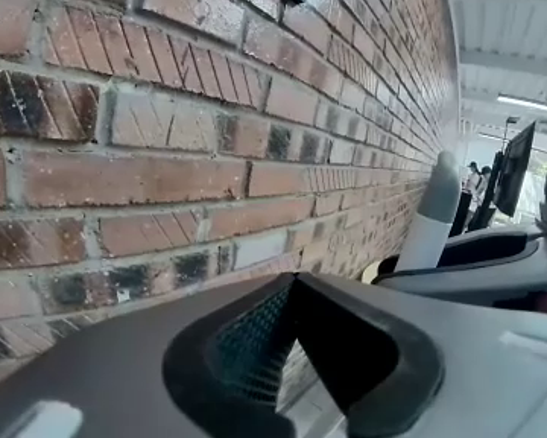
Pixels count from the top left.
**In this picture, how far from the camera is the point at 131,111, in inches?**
7.0

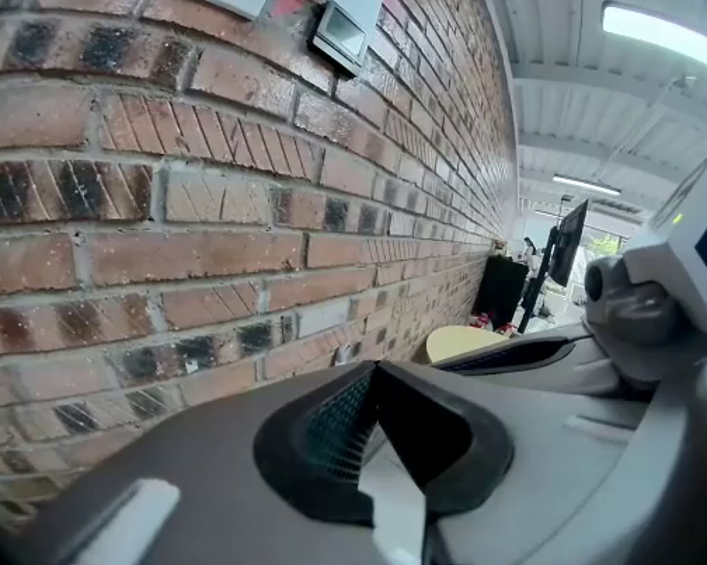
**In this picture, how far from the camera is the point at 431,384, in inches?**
3.2

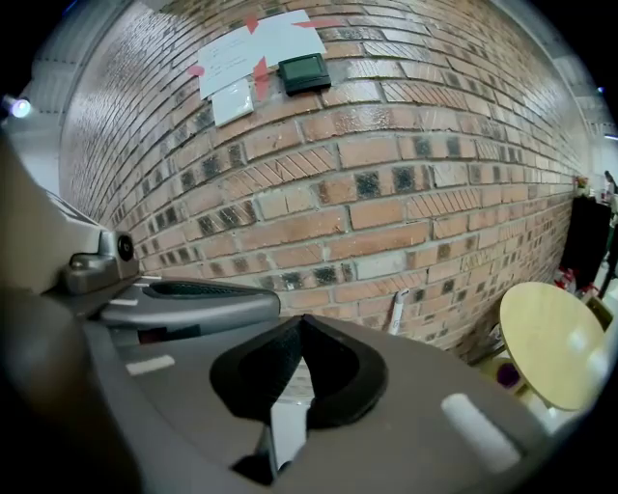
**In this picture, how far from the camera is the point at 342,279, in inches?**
13.1

